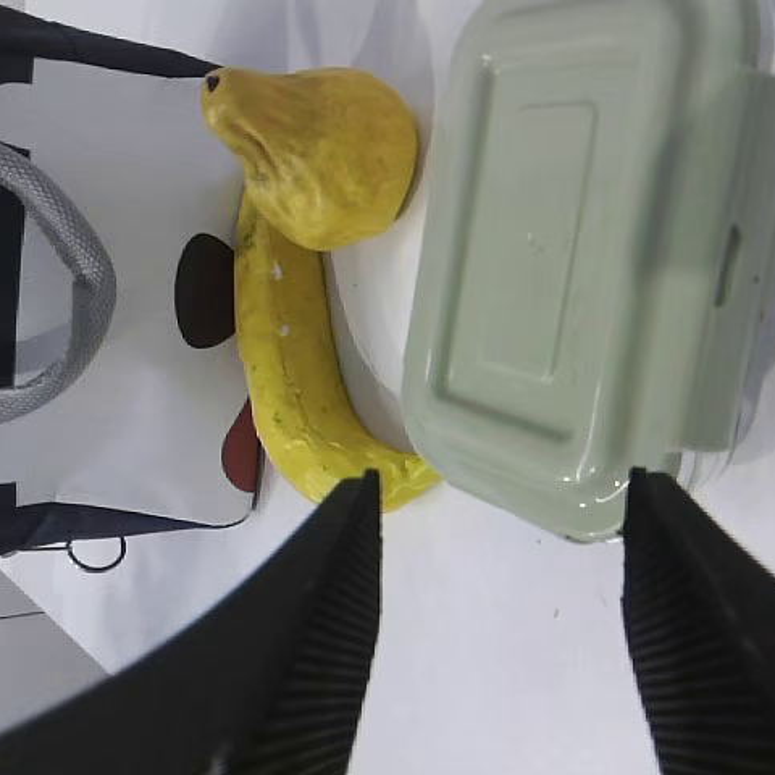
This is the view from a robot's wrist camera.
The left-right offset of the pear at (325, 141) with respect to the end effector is six centimetres left.
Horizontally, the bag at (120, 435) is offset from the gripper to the left.
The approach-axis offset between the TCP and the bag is twenty-two centimetres.
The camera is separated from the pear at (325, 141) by thirty centimetres.
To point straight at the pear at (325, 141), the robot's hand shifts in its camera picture up.
